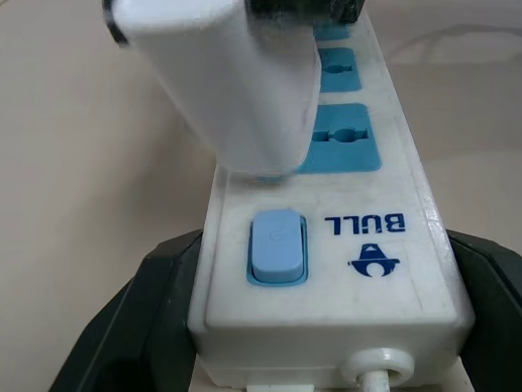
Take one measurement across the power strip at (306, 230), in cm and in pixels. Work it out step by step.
Real size ≈ 5.8 cm
Endpoints: (197, 269), (429, 188)
Apparent size = √((429 - 197)² + (269 - 188)²) = 246 px
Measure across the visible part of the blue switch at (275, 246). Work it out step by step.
Real size ≈ 1.1 cm
Endpoints: (250, 246), (303, 246)
Apparent size = 303 - 250 = 53 px
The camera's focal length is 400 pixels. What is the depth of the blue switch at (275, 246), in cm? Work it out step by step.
Depth = focal length × real size / apparent size = 400 × 1.1 / 53 = 8.3 cm
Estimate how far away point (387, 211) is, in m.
0.09
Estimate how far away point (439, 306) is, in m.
0.08
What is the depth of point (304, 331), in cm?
7.7
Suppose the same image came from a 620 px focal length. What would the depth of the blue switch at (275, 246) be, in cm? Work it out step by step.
Depth = focal length × real size / apparent size = 620 × 1.1 / 53 = 12.9 cm
